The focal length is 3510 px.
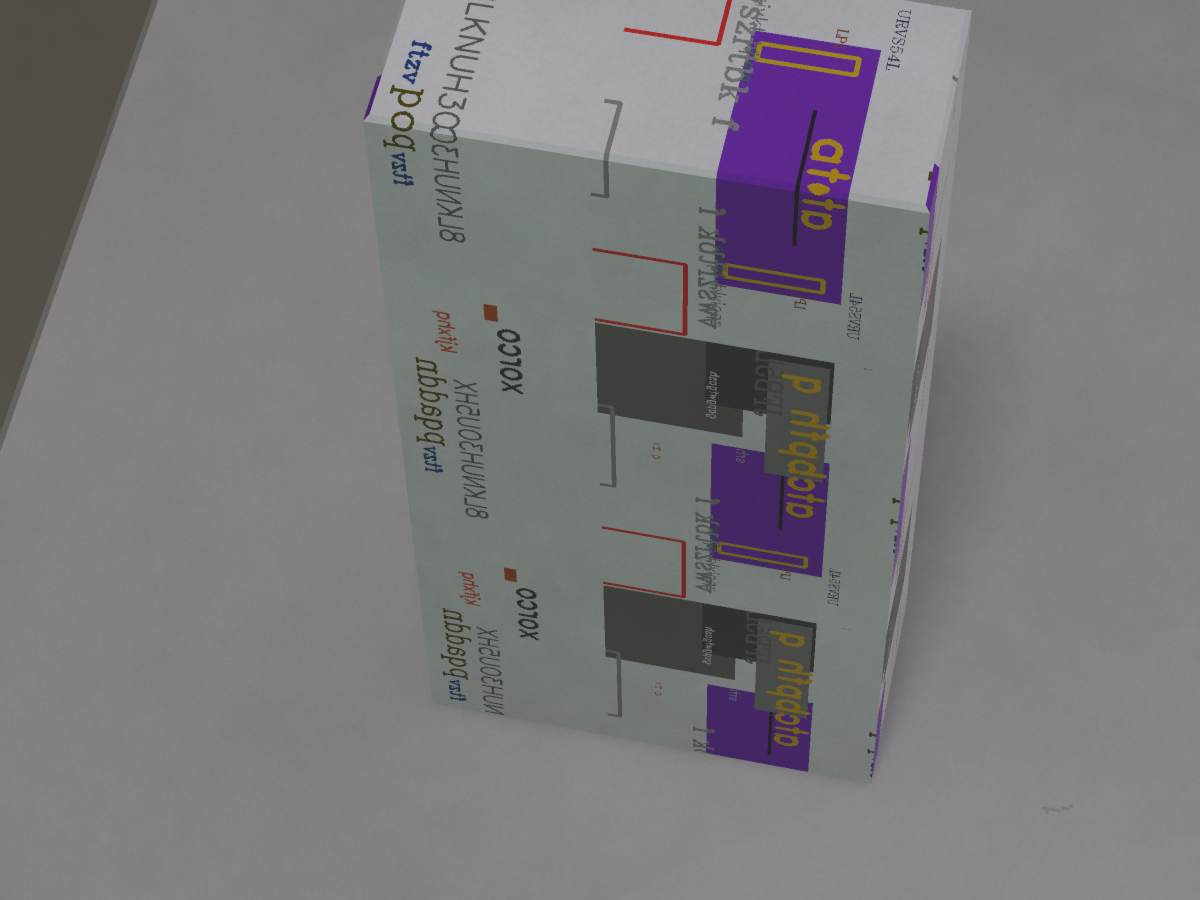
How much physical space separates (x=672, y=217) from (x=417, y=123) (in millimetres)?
40

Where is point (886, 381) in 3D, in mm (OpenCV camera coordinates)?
(44, -10, 535)

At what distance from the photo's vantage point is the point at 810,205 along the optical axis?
50.2cm

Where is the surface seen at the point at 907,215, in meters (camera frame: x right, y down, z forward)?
(0.044, -0.033, 0.499)

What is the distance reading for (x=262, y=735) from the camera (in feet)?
2.144

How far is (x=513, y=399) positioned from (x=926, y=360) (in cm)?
6.8

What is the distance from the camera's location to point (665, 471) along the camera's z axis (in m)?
0.570

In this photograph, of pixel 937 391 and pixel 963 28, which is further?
pixel 937 391

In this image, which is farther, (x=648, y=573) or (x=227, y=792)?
(x=227, y=792)

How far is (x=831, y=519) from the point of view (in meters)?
0.572

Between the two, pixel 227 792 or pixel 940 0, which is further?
pixel 940 0

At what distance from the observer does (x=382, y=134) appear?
0.510 m

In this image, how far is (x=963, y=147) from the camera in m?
0.725

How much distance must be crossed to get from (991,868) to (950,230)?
14.3cm

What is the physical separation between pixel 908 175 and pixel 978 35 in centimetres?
24.8

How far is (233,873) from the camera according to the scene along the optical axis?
63.8 cm

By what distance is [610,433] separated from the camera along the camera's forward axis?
56.4 cm
